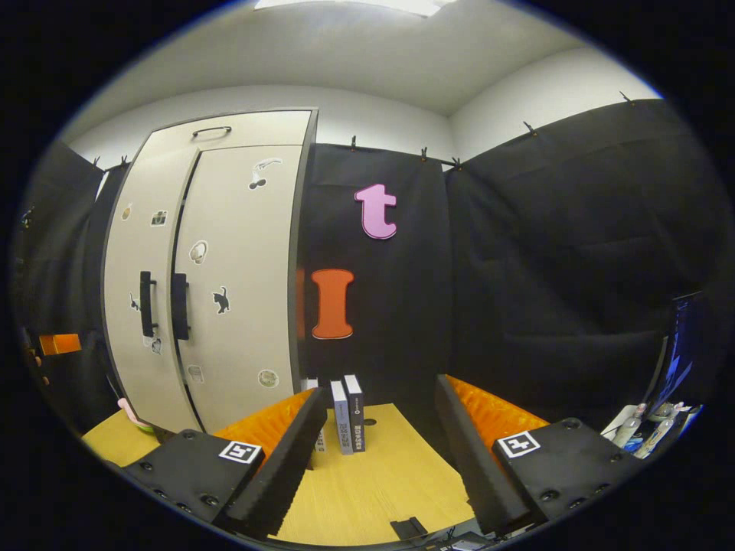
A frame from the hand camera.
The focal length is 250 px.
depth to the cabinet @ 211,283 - 41 centimetres
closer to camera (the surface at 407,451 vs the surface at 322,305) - the surface at 407,451
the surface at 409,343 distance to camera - 105 centimetres
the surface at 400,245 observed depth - 108 centimetres
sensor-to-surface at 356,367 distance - 99 centimetres
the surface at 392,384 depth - 102 centimetres
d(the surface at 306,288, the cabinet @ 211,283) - 55 centimetres
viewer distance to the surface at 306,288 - 96 centimetres
